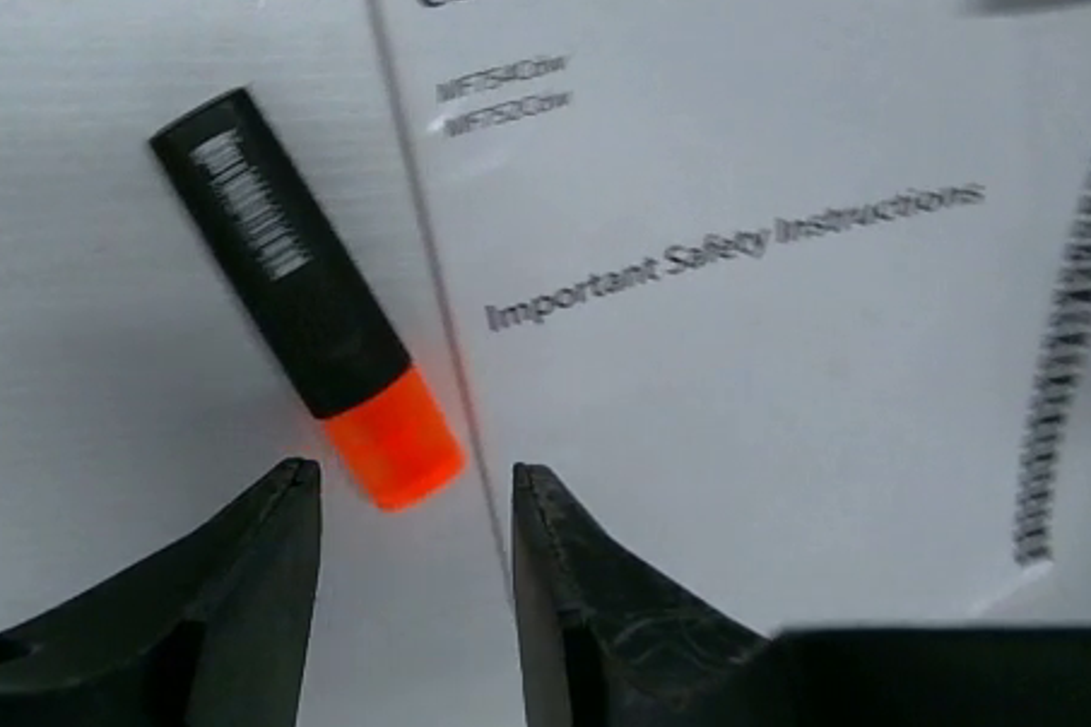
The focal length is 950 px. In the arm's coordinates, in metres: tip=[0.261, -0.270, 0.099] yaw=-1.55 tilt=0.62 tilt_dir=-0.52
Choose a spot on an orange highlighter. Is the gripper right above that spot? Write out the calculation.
Orange highlighter: pixel (311, 297)
Spot straight below the gripper: (315, 346)
Offset right in the image: about -0.001 m
Offset up in the image: about 0.011 m
Image right, in the arm's axes = (cos(yaw), sin(yaw)) = (cos(-1.55), sin(-1.55)) = (0.021, -1.000)
Image up, in the arm's axes = (-sin(yaw), cos(yaw)) = (1.000, 0.021)
Move = offset right * image right + offset up * image up = -0.001 * (0.021, -1.000) + 0.011 * (1.000, 0.021) = (0.011, 0.001) m
Goal = tip + move = (0.261, -0.270) + (0.011, 0.001) = (0.272, -0.269) m
Length of the move = sqrt(0.011^2 + 0.001^2) = 0.011 m
Lined up (within 0.02 m)? 0.011 < 0.02, so yes
